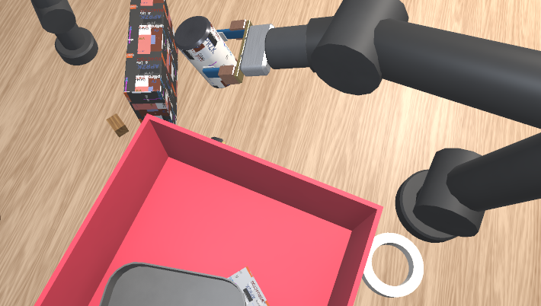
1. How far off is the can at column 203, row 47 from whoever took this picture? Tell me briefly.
Around 64.0 centimetres.
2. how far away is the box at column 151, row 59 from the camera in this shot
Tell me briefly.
Maybe 71.1 centimetres.
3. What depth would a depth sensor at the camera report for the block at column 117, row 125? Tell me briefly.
That's 80.1 centimetres.
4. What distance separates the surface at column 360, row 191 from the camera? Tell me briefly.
Roughly 80.4 centimetres.
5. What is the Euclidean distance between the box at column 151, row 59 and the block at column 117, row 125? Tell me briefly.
Best guess: 16.8 centimetres.
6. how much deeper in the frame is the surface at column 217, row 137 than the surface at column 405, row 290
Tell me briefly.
by 11.9 centimetres
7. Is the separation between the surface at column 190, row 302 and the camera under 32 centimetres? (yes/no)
no
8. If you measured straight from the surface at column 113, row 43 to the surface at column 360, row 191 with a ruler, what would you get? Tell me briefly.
My estimate is 62.2 centimetres.
